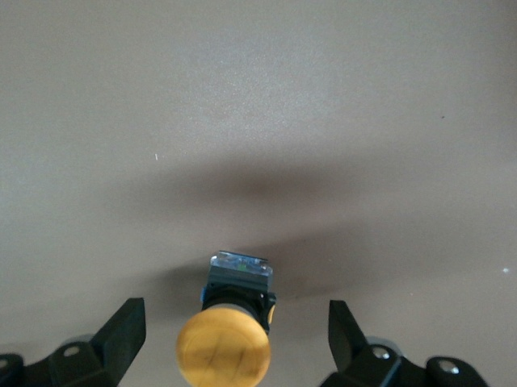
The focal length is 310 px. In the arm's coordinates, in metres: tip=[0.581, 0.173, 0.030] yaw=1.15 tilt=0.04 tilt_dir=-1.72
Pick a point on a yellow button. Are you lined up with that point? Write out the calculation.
Yellow button: pixel (223, 347)
Spot straight below the gripper: (239, 308)
Error right in the picture ~ -0.002 m
Error up in the picture ~ 0.005 m, after correcting for the viewing angle (in raw pixels, the point is below the landing spot)
Picture right, in the arm's axes = (cos(yaw), sin(yaw)) = (cos(1.15), sin(1.15)) = (0.408, 0.913)
Picture up, in the arm's axes = (-sin(yaw), cos(yaw)) = (-0.913, 0.408)
Move = error right * picture right + error up * picture up = -0.002 * (0.408, 0.913) + 0.005 * (-0.913, 0.408) = (-0.005, 0.000) m
Goal = tip + move = (0.581, 0.173) + (-0.005, 0.000) = (0.576, 0.173) m
Distance to move = sqrt((-0.005)**2 + 0.000**2) = 0.005 m
Lined up (within 0.02 m)? 0.005 < 0.02, so yes
